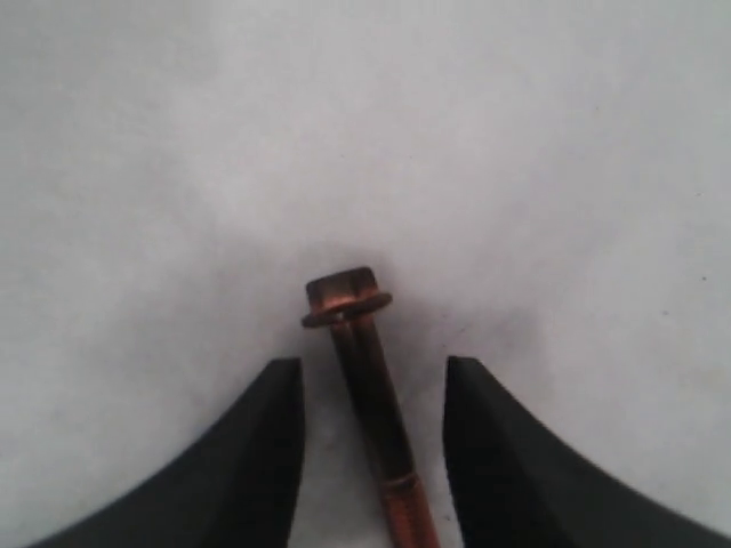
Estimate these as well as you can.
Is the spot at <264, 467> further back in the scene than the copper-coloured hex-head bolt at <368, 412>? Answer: No.
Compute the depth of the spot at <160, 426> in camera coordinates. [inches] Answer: 4.5in.
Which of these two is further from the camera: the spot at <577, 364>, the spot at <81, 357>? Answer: The spot at <577, 364>.
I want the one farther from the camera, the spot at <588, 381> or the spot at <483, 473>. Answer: The spot at <588, 381>.
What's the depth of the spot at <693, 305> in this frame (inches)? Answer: 6.0in.
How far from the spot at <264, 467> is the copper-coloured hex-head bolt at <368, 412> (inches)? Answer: 1.3in.
